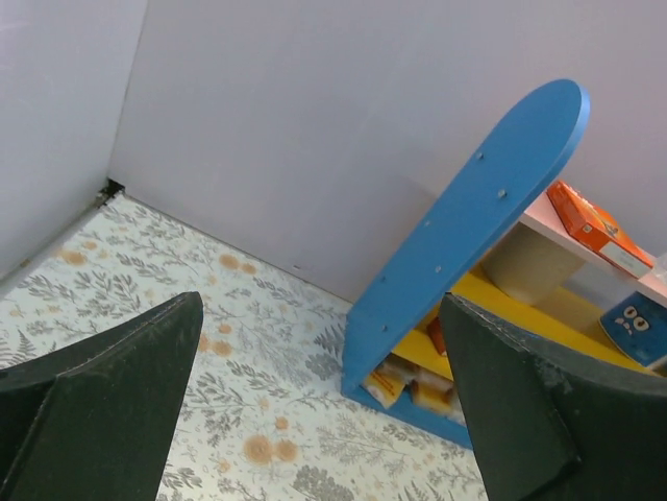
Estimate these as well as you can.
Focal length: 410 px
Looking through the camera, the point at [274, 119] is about 27 inches away.
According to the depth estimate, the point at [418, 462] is 26 inches from the camera.
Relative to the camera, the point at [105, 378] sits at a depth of 3 inches.
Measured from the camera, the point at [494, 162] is 22 inches away.
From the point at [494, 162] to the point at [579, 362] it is 21 inches.
